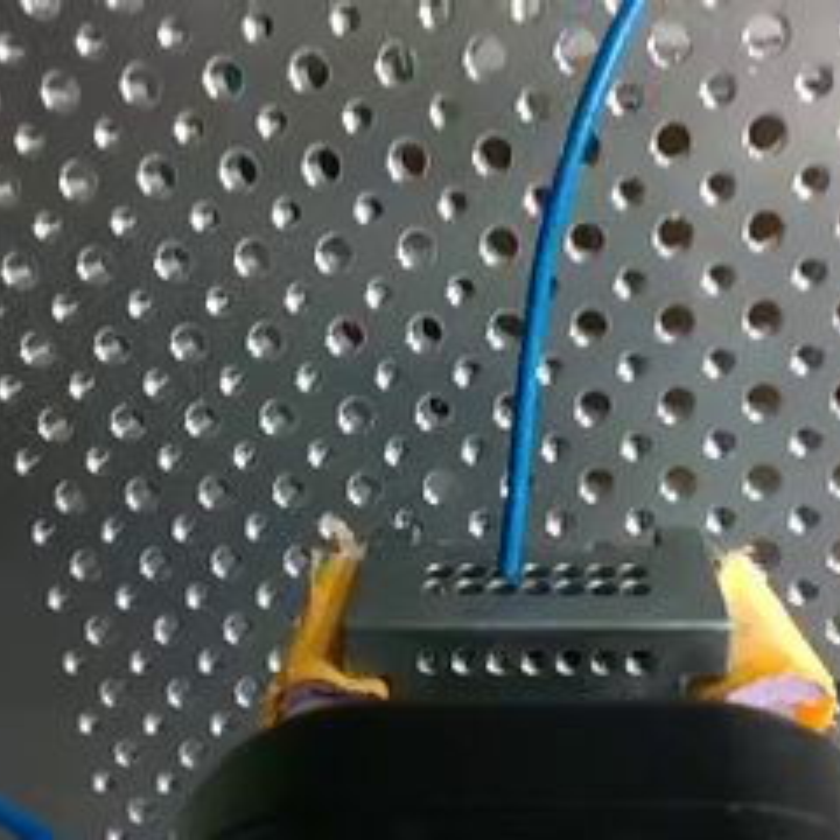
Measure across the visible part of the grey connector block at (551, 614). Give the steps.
Physical size: about 3.9 cm
Edge pixels: (348, 614), (726, 614)
Size in the image = 726 - 348 = 378 px
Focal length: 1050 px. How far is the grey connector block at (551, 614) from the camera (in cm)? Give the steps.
Depth = focal length * physical size / size in the image = 1050 * 3.9 / 378 = 10.8 cm
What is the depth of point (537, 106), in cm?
23.6
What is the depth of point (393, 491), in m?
0.270
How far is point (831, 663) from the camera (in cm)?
27.2
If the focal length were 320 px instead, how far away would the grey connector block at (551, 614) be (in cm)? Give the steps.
Depth = focal length * physical size / size in the image = 320 * 3.9 / 378 = 3.3 cm
